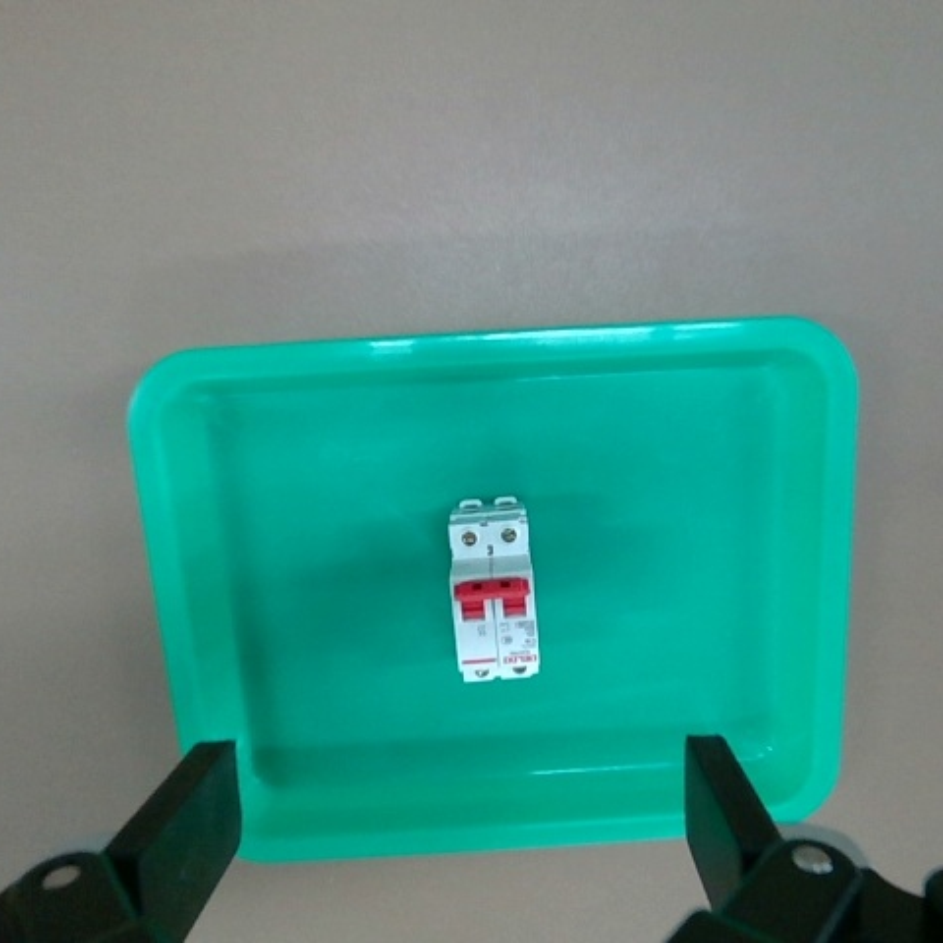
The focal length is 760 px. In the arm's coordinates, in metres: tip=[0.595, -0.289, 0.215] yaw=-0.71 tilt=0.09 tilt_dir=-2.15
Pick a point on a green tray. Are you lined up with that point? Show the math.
Green tray: at (272, 492)
Going straight down, the gripper lands at: (478, 527)
Error right in the image ≈ -0.103 m
Error up in the image ≈ 0.008 m
Image right, in the arm's axes = (cos(yaw), sin(yaw)) = (cos(-0.71), sin(-0.71)) = (0.758, -0.652)
Image up, in the arm's axes = (-sin(yaw), cos(yaw)) = (0.652, 0.758)
Move = error right × image right + error up × image up = -0.103 × (0.758, -0.652) + 0.008 × (0.652, 0.758) = (-0.073, 0.073) m
Goal = tip + move = (0.595, -0.289) + (-0.073, 0.073) = (0.522, -0.216) m
Distance to move = √((-0.073)² + 0.073²) = 0.103 m
Lined up (within 0.02 m)? 0.103 ≥ 0.02, so no
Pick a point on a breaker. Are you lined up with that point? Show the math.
Breaker: at (494, 590)
Going straight down, the gripper lands at: (478, 527)
Error right in the image ≈ 0.007 m
Error up in the image ≈ -0.019 m
Image right, in the arm's axes = (cos(yaw), sin(yaw)) = (cos(-0.71), sin(-0.71)) = (0.758, -0.652)
Image up, in the arm's axes = (-sin(yaw), cos(yaw)) = (0.652, 0.758)
Move = error right × image right + error up × image up = 0.007 × (0.758, -0.652) + (-0.019) × (0.652, 0.758) = (-0.007, -0.019) m
Goal = tip + move = (0.595, -0.289) + (-0.007, -0.019) = (0.588, -0.308) m
Distance to move = √((-0.007)² + (-0.019)²) = 0.02025 m
Lined up (within 0.02 m)? 0.02025 ≥ 0.02, so no
